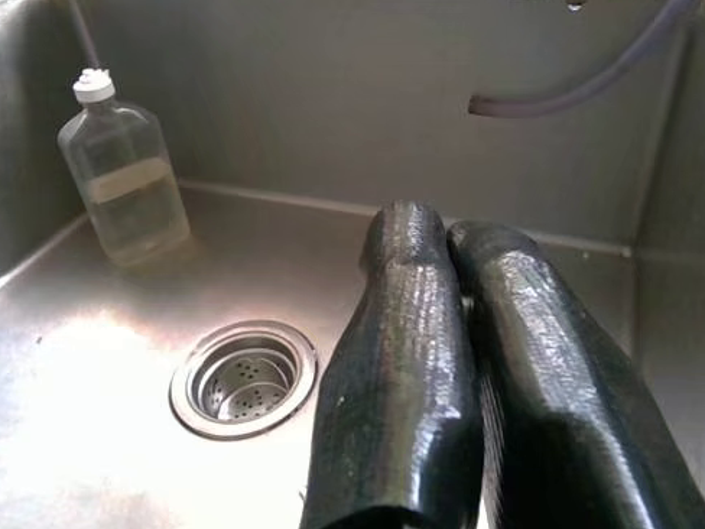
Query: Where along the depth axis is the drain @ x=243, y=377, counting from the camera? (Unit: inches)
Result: Approximately 17.8 in.
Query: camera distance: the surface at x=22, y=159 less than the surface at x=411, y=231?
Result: No.
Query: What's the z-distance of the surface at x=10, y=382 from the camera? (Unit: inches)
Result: Approximately 18.0 in.
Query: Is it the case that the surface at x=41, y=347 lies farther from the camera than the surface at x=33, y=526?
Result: Yes.
